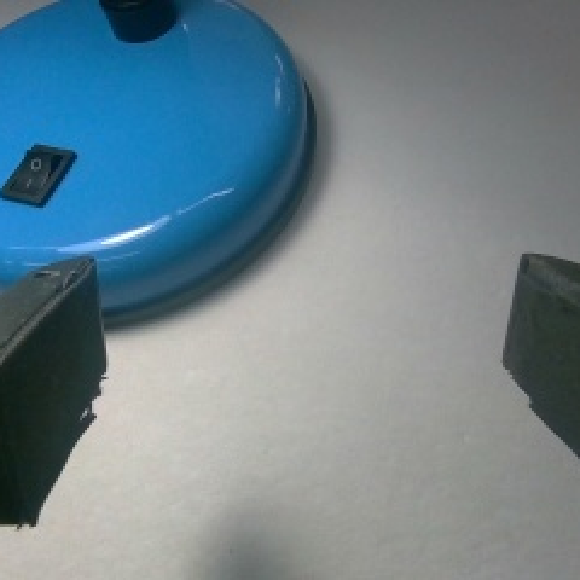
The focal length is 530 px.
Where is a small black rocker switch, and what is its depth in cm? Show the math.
Position in the image: (39, 175)
Edges: (19, 201), (57, 148)
Span in pixels = sqrt((57 - 19)**2 + (201 - 148)**2) = 65 px
Real span ~ 2.0 cm
Depth = focal length * real span / span in pixels = 530 * 2.0 / 65 = 16.3 cm
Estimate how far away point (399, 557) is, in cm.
12.0
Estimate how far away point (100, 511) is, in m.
0.131
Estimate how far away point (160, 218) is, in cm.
14.7
